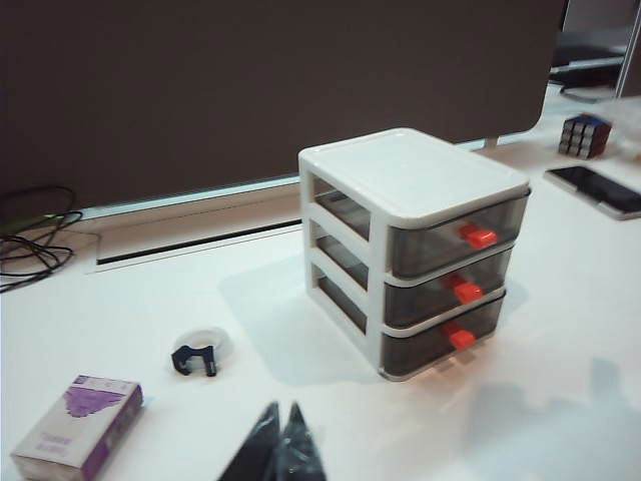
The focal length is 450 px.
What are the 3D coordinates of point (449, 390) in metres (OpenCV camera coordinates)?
(0.099, 0.122, 0.374)

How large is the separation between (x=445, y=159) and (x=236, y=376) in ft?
0.851

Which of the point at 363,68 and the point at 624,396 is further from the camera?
the point at 363,68

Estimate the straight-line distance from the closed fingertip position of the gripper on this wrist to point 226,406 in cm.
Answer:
29.6

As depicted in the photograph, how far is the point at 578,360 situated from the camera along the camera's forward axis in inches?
15.68

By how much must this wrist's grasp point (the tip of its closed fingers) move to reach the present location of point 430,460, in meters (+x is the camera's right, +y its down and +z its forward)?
(0.080, 0.116, 0.226)

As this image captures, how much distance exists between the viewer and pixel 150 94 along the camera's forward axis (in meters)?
0.599

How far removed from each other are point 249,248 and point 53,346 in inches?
9.26

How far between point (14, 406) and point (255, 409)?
0.655 feet

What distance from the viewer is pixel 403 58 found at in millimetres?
701

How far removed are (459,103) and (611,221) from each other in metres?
0.311

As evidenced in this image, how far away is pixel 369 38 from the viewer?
2.188 ft

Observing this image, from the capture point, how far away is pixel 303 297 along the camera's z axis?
0.488 meters

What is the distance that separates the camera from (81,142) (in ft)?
1.964

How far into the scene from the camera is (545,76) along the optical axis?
816 millimetres

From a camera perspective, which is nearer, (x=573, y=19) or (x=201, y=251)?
(x=201, y=251)

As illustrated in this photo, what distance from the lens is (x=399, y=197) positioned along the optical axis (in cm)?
32.9

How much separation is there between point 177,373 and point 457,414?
23.7cm

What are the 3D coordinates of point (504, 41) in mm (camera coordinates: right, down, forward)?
(287, -328, 749)

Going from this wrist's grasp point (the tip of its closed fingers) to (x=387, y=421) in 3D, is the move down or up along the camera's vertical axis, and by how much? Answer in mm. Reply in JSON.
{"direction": "down", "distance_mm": 100}

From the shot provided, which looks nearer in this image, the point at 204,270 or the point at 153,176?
the point at 204,270

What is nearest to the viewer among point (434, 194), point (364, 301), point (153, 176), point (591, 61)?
point (434, 194)

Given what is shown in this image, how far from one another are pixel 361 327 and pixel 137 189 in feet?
1.375

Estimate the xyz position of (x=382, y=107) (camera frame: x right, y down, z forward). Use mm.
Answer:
(85, -215, 730)

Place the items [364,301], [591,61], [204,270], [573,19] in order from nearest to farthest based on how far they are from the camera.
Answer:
[364,301], [204,270], [573,19], [591,61]

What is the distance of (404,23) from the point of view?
674mm

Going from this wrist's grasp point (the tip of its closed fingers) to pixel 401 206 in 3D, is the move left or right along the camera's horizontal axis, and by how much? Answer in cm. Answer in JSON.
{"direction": "right", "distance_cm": 5.9}
